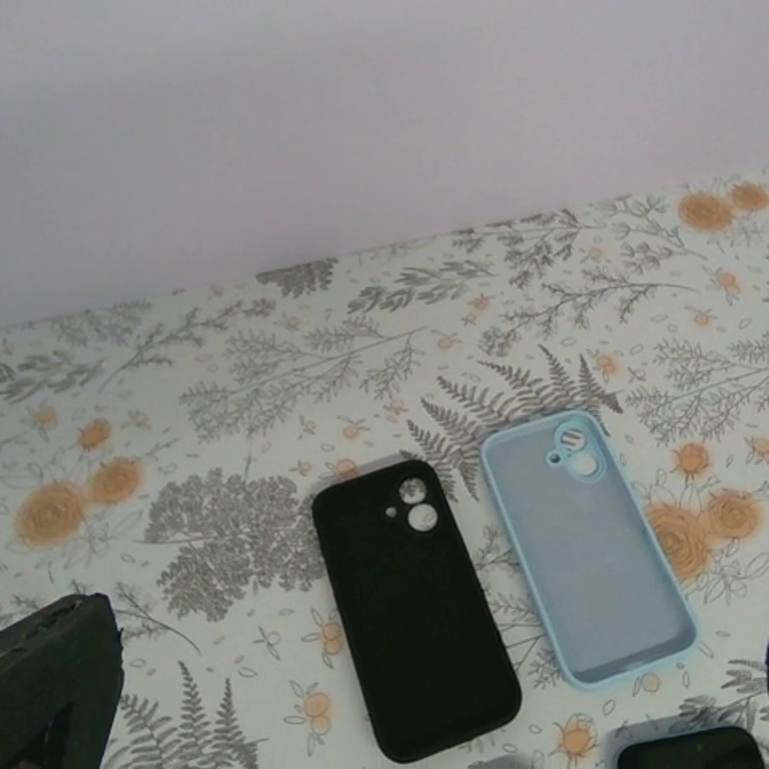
**Question:** For alignment with the black case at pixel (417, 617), would you move the gripper left or right?
**Answer:** left

**Question:** How far to go forward till I'm level with the black case, in centimeters?
**Answer:** 21.2

